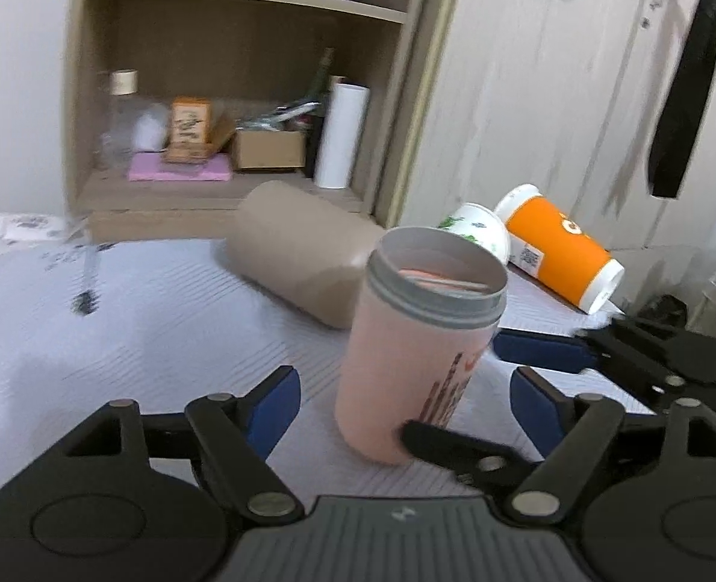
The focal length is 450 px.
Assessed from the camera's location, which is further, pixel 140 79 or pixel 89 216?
pixel 140 79

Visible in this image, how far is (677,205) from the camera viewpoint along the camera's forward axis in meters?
0.963

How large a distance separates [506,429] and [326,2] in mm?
561

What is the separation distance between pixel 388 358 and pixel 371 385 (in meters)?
0.020

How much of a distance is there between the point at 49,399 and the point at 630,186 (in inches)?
40.55

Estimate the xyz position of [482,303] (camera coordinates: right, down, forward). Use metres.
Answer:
(0.046, 0.005, 0.164)

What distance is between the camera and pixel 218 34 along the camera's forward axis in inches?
28.05

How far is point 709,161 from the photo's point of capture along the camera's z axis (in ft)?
3.016

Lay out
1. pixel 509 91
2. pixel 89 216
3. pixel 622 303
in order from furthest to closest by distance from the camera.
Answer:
pixel 622 303 > pixel 509 91 > pixel 89 216

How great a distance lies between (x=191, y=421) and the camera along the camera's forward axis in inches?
3.57

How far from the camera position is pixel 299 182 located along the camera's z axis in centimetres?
74.1

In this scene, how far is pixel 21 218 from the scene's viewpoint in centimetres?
68.2

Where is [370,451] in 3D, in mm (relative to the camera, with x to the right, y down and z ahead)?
(5, 80, 214)

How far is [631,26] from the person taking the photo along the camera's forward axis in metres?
0.591

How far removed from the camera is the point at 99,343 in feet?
0.813

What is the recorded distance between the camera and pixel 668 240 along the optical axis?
104.3 centimetres

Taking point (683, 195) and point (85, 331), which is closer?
point (85, 331)

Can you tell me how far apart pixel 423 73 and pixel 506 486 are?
0.580m

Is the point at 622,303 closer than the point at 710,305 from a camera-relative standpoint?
No

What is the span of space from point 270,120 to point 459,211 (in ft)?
1.715

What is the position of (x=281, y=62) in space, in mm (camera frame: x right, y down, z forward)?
(-157, -439, 788)

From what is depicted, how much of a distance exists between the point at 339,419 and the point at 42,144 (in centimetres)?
94.4

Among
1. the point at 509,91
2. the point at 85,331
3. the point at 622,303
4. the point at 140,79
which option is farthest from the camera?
the point at 622,303
